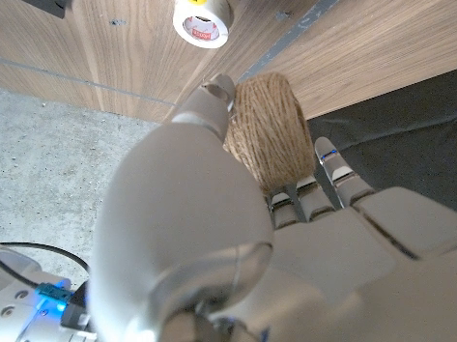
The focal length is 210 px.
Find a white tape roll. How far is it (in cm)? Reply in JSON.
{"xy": [203, 13], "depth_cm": 23.8}
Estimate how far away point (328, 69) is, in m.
0.375
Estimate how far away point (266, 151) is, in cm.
11.9
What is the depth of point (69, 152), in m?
0.642
